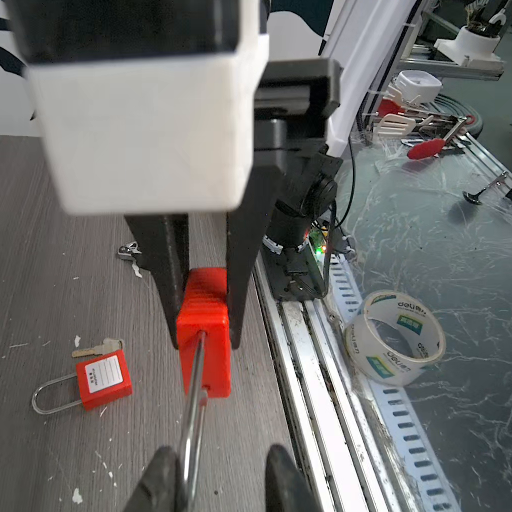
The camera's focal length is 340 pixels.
Which way, right or left, should the view swing so the shot moves off the key at column 111, row 345 and onto the tape roll?
right
To move the view from the key at column 111, row 345 over to the tape roll, should the frame pan left or right?
right
